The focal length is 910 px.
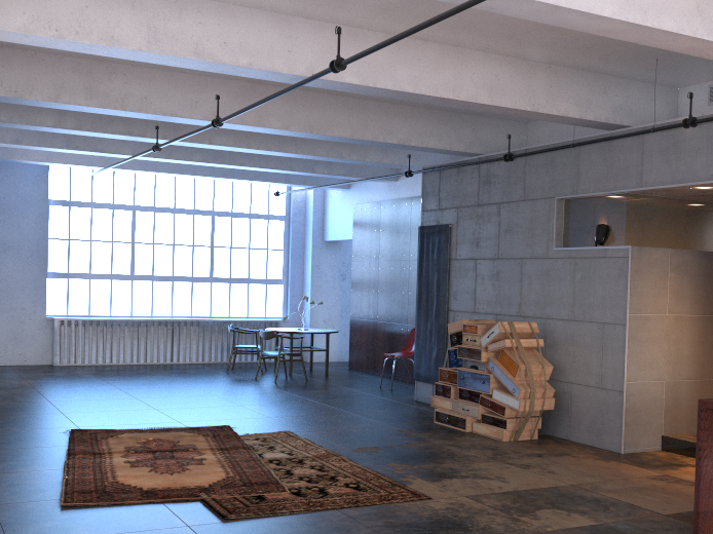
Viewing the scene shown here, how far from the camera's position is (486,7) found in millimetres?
5850

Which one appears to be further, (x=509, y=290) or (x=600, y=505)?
(x=509, y=290)

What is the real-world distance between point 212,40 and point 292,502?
382 cm

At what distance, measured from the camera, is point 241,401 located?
12.6 metres

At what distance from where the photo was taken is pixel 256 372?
1648 centimetres

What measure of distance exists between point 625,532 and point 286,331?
33.8 feet

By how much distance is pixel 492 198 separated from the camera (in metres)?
11.5

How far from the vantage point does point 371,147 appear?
44.6 ft

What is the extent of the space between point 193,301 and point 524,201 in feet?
30.1

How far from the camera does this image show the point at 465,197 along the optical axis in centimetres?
1203

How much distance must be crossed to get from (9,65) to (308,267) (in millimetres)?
9695

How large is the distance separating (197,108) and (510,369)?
15.1 ft

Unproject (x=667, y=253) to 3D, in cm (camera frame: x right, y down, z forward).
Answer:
(327, -15, 937)

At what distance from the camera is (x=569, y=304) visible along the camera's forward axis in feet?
32.7

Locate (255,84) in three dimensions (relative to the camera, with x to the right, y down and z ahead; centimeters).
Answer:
(-117, -213, 1090)

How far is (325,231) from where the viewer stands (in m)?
18.8

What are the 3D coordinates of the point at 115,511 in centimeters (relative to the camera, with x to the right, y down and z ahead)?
(-170, 174, 656)

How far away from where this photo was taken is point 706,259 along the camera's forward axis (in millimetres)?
9614

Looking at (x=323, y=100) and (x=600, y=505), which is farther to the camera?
(x=323, y=100)

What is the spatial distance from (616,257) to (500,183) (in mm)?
2374

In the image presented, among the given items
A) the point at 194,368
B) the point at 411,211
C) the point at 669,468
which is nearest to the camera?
the point at 669,468

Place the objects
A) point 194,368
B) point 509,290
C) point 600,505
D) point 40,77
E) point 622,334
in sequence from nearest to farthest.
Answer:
point 600,505
point 622,334
point 40,77
point 509,290
point 194,368

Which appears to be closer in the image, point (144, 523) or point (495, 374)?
point (144, 523)
